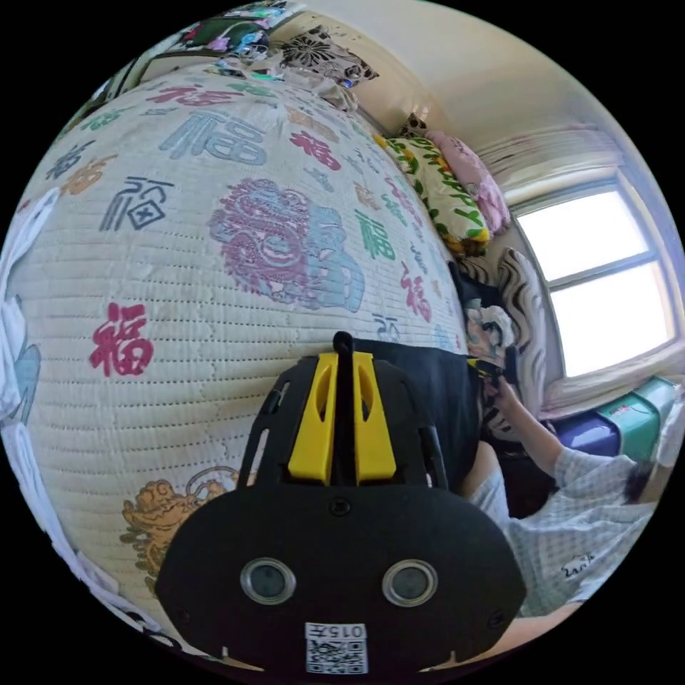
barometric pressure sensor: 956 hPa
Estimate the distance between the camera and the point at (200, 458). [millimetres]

About 102 mm.

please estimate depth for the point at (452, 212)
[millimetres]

About 826 mm.

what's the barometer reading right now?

The barometer reads 956 hPa.

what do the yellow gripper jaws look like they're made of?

They look like they're made of plastic.

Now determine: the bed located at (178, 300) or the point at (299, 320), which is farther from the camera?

The point at (299, 320).

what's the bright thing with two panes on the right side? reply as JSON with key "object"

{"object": "window"}

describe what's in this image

A fisheye view from a black gripper with yellow jaws over a bed with a quilted cover printed with colourful Chinese characters, with a person in a checked outfit at the right near a bright window.

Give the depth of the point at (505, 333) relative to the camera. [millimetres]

About 656 mm.

